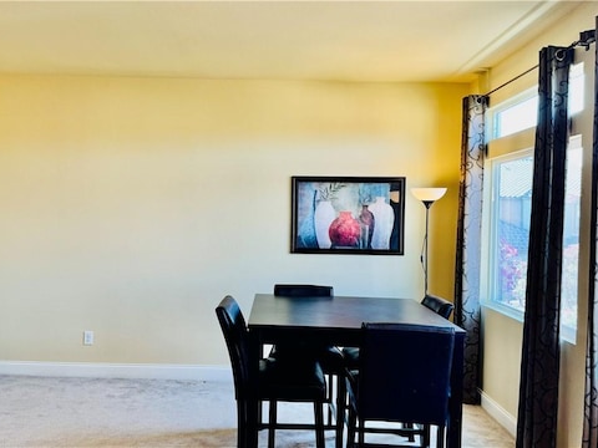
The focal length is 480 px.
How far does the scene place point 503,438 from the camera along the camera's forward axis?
134 inches

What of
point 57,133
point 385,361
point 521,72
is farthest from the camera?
point 57,133

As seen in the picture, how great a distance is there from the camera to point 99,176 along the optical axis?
4231mm

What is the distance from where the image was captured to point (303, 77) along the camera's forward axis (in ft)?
14.1

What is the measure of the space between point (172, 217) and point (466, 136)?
259cm

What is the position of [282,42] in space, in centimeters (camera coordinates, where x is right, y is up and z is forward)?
(-12, 128, 341)

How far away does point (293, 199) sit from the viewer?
436 cm

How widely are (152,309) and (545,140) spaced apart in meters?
3.31

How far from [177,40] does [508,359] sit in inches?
129

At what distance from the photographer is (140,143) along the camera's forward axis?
14.0 feet

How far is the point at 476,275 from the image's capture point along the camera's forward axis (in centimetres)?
397

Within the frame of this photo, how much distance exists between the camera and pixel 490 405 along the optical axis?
3.80 meters

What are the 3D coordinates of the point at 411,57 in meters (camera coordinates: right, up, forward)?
(0.86, 1.27, 3.78)

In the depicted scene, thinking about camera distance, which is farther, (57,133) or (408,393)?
(57,133)

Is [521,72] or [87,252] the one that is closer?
[521,72]

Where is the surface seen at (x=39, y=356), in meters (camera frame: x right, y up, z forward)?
(-2.36, -1.21, 4.20)

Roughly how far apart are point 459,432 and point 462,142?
7.69ft

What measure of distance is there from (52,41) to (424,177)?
322 cm

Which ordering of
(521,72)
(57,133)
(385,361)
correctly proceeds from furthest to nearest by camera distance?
(57,133) > (521,72) > (385,361)

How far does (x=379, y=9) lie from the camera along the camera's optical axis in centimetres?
290

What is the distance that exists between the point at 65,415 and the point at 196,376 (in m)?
1.18

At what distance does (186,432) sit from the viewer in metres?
3.21
